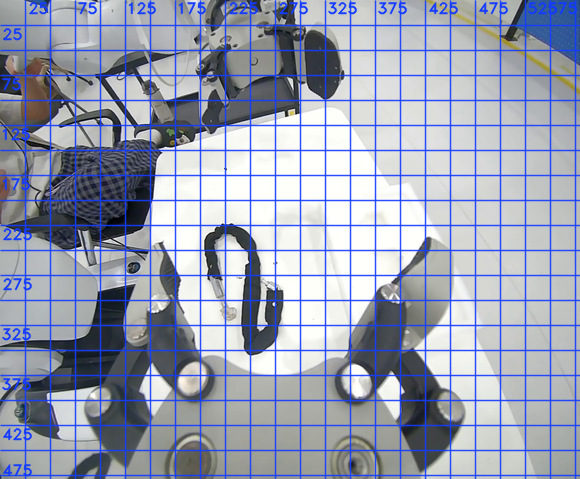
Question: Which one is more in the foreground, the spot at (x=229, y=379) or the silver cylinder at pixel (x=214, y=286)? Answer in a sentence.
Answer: I'd say the spot at (x=229, y=379).

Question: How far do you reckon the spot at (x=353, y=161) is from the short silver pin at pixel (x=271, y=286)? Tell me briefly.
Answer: Straight line: 15.4 inches.

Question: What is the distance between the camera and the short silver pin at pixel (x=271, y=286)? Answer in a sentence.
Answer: The depth is 17.2 inches.

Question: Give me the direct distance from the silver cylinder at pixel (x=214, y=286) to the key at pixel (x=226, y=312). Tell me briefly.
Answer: Estimated: 2.4 inches.

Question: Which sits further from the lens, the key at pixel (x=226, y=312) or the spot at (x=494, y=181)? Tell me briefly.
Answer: The spot at (x=494, y=181), I'd say.

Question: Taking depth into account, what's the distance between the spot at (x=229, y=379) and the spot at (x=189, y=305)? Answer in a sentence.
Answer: It comes to 17.4 inches.

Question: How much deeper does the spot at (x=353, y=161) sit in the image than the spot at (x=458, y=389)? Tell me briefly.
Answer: About 9.8 inches further away.

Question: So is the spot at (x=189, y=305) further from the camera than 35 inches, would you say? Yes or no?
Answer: no

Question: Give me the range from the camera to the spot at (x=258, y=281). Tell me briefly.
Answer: Somewhere near 17.4 inches.

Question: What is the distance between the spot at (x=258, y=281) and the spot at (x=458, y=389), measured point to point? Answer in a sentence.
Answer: It comes to 15.5 inches.

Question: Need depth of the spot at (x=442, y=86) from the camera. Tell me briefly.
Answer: Looks like 63.8 inches.

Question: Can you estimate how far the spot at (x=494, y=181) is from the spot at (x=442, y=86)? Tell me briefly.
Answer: Around 39.2 inches.

